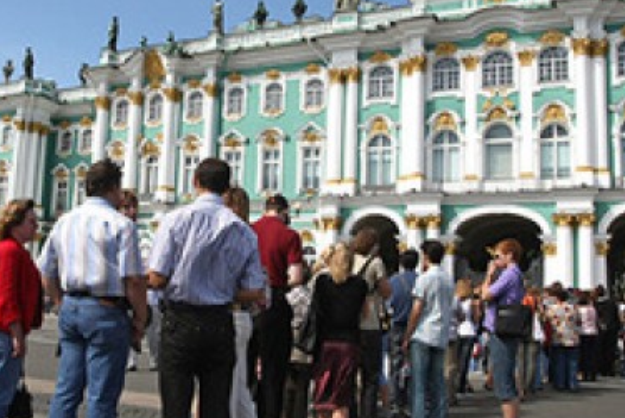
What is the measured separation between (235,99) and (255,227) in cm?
3003

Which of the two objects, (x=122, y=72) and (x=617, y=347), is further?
(x=122, y=72)

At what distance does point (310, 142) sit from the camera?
3366 centimetres

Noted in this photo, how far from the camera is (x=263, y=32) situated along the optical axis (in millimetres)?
35548

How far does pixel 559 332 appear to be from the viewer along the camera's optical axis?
13.4 metres

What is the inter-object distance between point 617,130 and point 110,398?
92.0 feet

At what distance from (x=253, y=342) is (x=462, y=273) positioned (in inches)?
971

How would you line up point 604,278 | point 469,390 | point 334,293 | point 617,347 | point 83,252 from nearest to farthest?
point 83,252 → point 334,293 → point 469,390 → point 617,347 → point 604,278

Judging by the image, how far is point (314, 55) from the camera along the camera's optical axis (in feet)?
111

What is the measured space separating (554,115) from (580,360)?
51.3 feet

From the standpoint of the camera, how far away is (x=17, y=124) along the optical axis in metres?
41.1

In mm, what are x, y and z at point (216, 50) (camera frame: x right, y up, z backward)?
(-4825, 7914, -35534)

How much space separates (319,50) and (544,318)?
2253 cm

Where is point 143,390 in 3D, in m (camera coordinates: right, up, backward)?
(-2.38, -2.56, -9.86)

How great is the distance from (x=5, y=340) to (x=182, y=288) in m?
1.81

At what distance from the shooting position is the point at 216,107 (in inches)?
1414

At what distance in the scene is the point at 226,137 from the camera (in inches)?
1398

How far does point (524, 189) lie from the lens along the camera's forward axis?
28955 millimetres

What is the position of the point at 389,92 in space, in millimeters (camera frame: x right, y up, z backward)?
(3330, 5150, -32335)

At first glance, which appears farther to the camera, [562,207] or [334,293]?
[562,207]

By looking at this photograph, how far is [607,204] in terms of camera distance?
1108 inches

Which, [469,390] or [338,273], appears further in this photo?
[469,390]

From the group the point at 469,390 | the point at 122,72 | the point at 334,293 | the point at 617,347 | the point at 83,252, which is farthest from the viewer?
the point at 122,72
